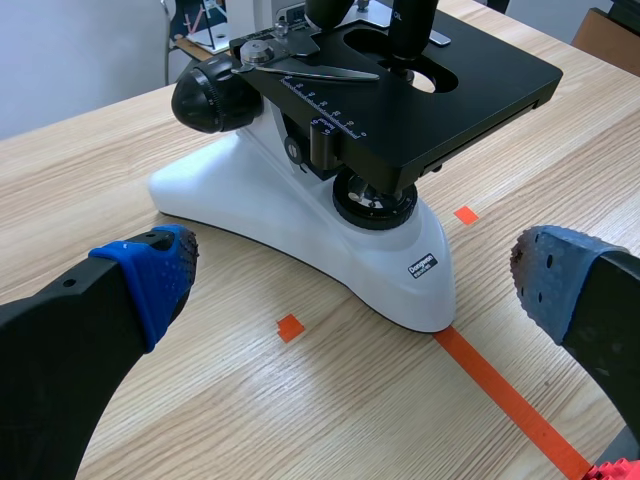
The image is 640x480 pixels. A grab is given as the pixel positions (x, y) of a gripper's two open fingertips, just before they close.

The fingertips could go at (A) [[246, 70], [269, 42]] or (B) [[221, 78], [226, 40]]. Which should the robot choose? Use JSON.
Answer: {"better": "A", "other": "misses"}

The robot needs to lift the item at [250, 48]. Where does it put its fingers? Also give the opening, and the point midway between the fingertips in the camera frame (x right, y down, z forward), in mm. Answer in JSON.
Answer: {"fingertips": [[231, 82], [280, 32]], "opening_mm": 56, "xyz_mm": [-36, -104, 212]}

